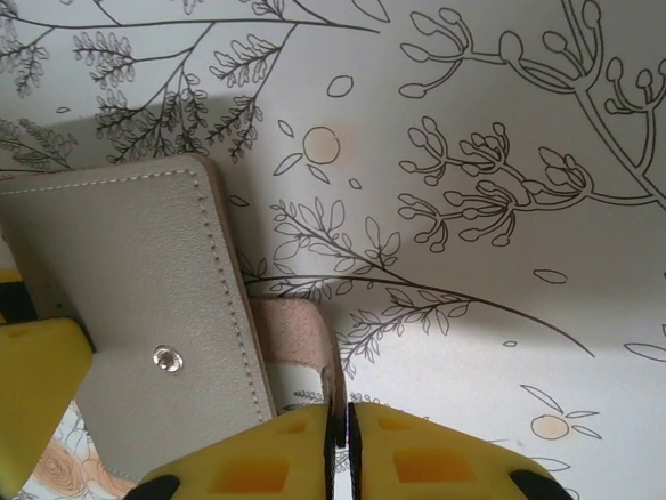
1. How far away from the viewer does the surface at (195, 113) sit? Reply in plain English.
Seen from the camera, the surface at (195, 113) lies at a depth of 0.111 meters.
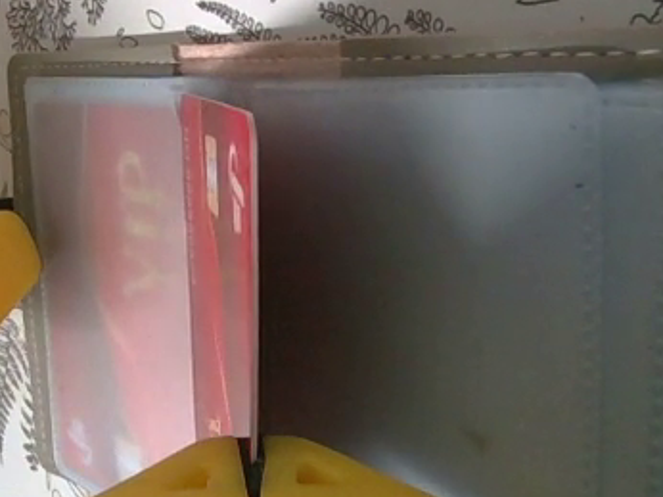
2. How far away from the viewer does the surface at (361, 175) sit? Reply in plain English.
Seen from the camera, the surface at (361, 175) lies at a depth of 0.098 meters.
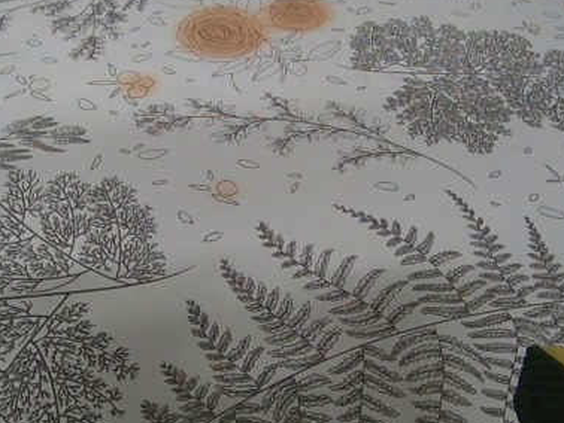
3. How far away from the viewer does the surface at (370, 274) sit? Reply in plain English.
Seen from the camera, the surface at (370, 274) lies at a depth of 0.195 meters.
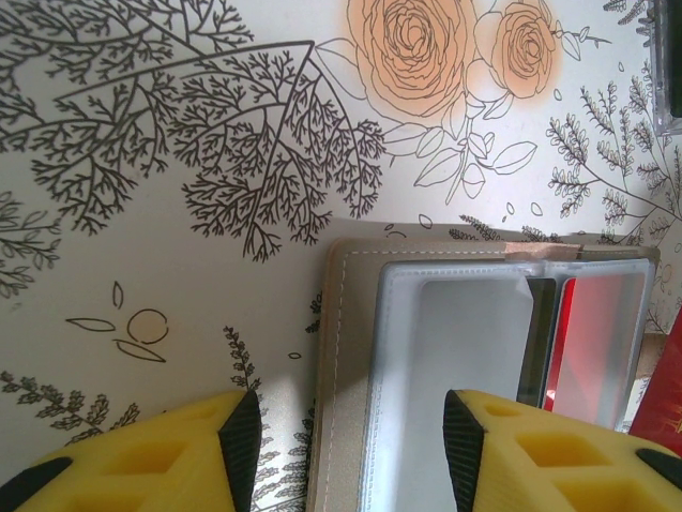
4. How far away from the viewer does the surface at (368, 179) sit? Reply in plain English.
Seen from the camera, the surface at (368, 179) lies at a depth of 0.102 meters.
